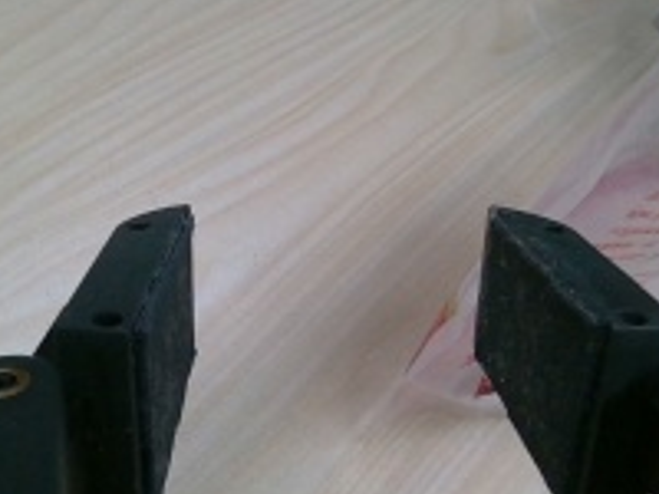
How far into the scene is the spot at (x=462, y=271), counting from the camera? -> approximately 260 millimeters
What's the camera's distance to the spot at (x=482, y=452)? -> approximately 216 millimeters
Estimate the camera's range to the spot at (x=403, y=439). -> approximately 211 millimeters
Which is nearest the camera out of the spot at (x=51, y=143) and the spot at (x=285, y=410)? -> the spot at (x=285, y=410)
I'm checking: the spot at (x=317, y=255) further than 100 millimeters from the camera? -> yep
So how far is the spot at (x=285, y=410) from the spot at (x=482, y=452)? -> approximately 62 millimeters
